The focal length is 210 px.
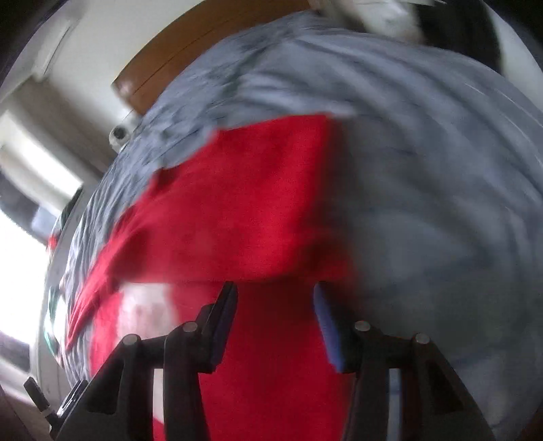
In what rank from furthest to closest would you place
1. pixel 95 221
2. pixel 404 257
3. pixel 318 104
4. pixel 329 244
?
pixel 95 221
pixel 318 104
pixel 329 244
pixel 404 257

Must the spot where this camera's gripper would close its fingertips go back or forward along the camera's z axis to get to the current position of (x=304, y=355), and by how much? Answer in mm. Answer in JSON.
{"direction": "back", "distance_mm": 40}

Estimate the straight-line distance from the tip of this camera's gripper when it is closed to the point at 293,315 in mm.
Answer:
28

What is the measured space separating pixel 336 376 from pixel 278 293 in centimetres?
5.6

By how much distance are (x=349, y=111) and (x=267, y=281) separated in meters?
0.17

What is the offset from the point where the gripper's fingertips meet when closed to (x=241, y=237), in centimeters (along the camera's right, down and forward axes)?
(-2.4, -3.3, 1.3)

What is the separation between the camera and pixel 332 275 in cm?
10.5

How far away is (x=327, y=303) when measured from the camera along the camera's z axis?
0.09 metres

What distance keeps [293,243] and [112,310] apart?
9.36 inches

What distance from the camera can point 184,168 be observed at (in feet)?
0.84

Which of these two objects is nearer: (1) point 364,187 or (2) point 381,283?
(2) point 381,283

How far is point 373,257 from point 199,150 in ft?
0.86

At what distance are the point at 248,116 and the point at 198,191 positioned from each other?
0.461 feet

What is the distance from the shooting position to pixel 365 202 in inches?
4.66

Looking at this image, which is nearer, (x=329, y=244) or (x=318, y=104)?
(x=329, y=244)

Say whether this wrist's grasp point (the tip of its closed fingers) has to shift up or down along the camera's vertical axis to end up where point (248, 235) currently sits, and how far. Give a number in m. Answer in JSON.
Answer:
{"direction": "up", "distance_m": 0.035}

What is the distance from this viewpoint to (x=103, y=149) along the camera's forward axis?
5.178 ft

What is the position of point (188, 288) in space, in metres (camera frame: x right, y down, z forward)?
(-0.064, 0.042, 0.144)

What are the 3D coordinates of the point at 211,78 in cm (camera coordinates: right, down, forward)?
(-31.0, -76.7, 79.3)

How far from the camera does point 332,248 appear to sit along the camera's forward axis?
11.1 cm

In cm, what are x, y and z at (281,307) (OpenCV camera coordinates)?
(0.4, 4.0, 10.9)

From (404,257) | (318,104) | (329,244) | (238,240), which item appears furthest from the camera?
(318,104)

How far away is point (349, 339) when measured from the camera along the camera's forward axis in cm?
6.8

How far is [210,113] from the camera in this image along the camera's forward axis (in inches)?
12.80

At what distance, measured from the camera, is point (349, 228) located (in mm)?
115

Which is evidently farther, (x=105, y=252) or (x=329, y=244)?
(x=105, y=252)

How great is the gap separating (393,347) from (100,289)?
34.4 cm
